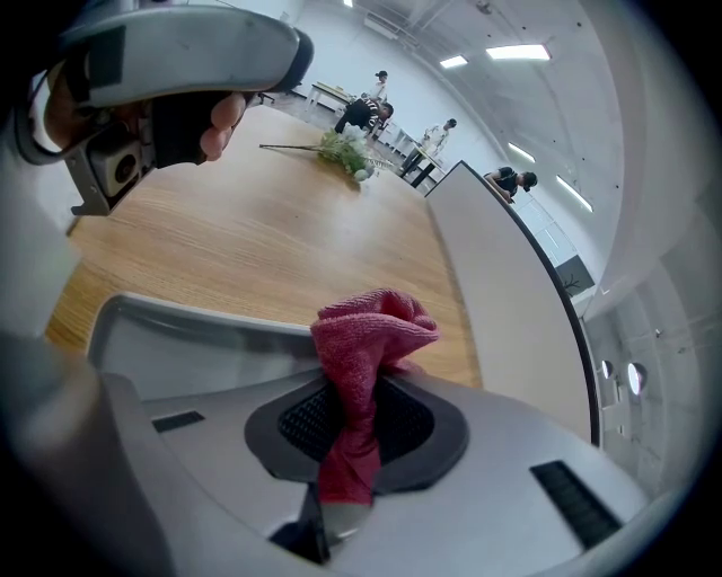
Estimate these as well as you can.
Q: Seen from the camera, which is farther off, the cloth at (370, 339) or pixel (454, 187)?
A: Pixel (454, 187) is the farther one.
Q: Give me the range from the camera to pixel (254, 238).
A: Somewhere near 20 cm.
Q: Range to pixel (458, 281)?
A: That's 50 cm.
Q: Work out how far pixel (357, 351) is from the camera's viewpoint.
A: It's about 8 cm away.
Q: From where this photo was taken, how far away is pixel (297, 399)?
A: 6 cm from the camera.
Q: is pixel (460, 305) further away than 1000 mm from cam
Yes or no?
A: No
